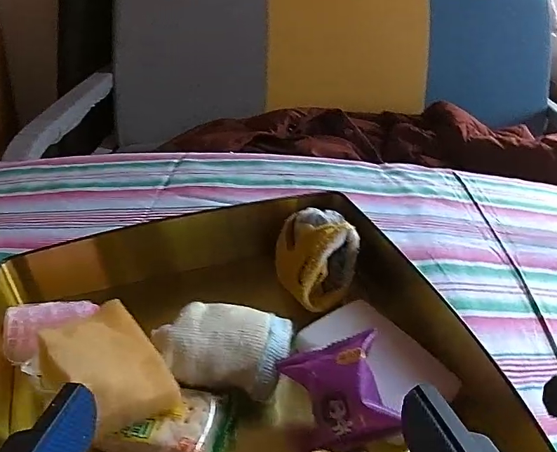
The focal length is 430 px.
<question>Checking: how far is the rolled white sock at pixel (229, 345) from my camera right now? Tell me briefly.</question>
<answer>Roughly 23.3 cm.</answer>
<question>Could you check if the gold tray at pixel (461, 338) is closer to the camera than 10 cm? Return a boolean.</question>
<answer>False</answer>
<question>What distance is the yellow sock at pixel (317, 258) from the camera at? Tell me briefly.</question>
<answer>29.0 cm, roughly.</answer>
